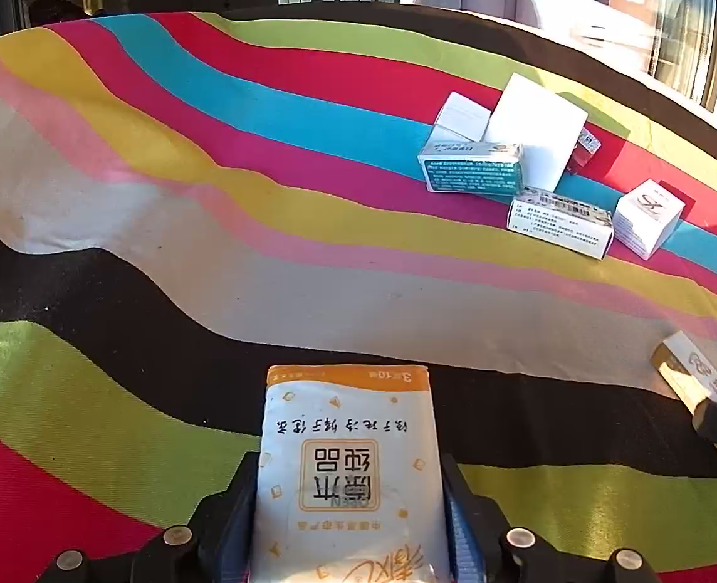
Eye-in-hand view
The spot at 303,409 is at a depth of 10.4 centimeters.
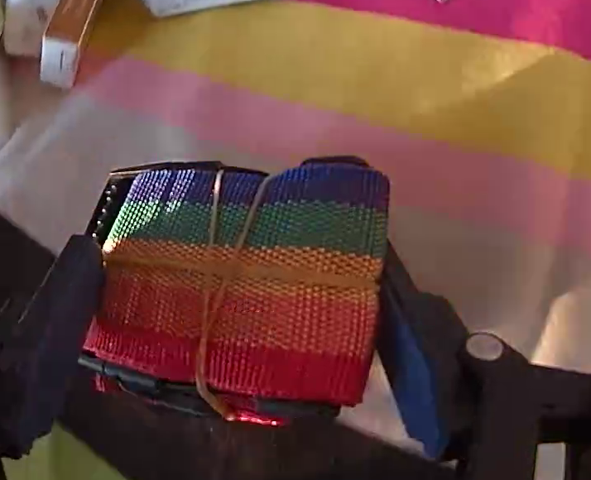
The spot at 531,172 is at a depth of 13.2 centimeters.
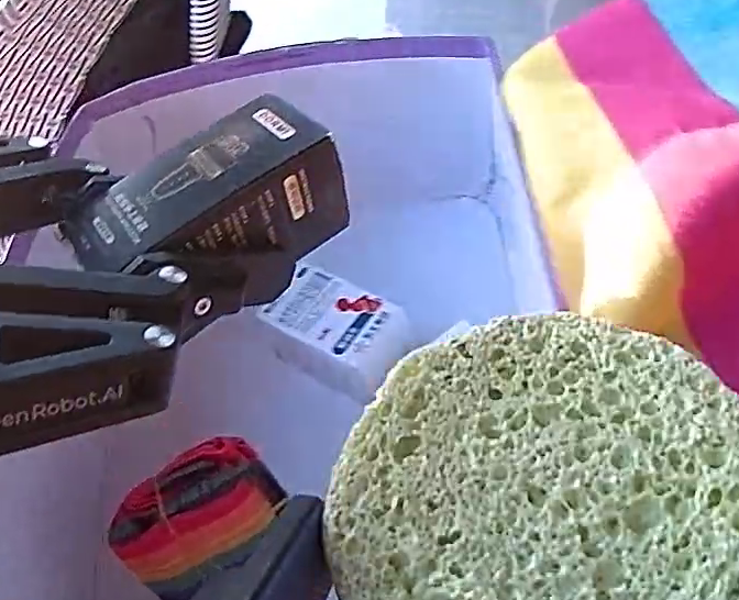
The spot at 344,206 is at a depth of 21.7 centimeters.
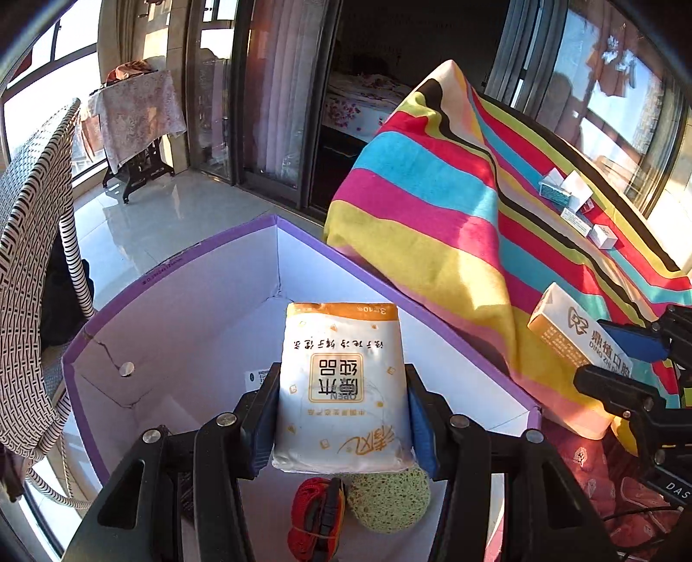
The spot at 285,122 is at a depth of 102.0 centimeters.
